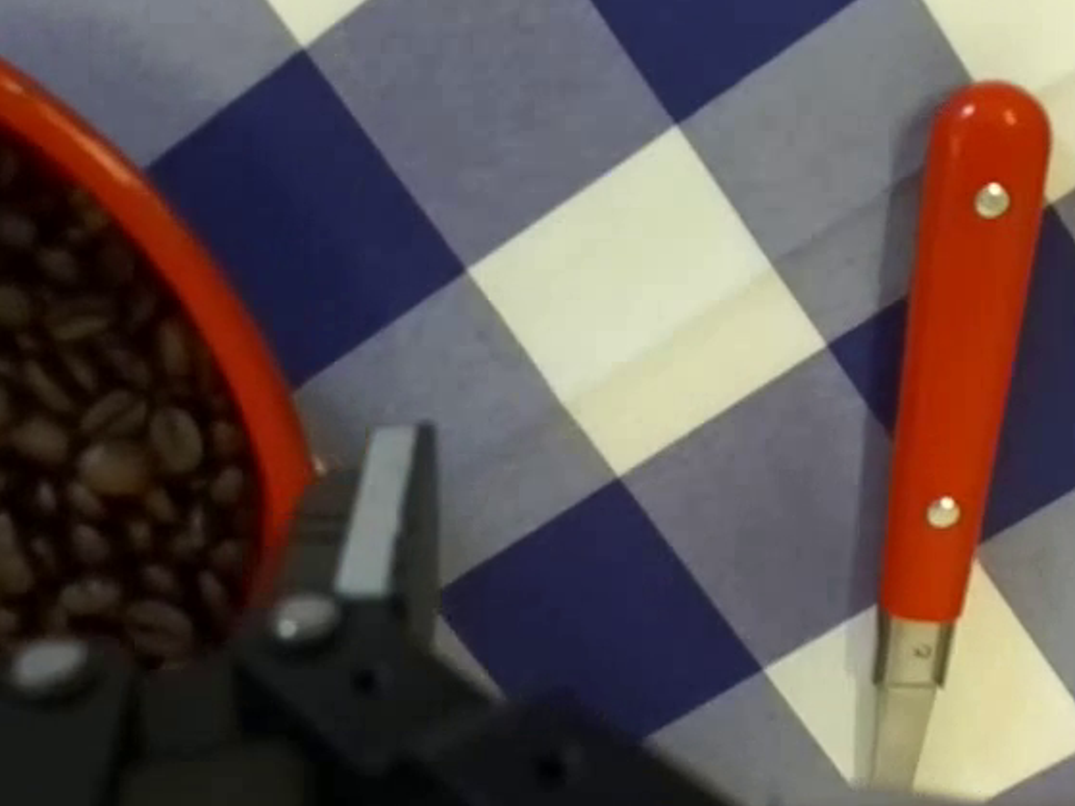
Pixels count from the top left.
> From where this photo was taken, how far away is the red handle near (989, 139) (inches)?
8.3 inches
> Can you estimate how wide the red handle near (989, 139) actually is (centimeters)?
1.6 centimeters
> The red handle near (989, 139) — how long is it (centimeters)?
8.9 centimeters
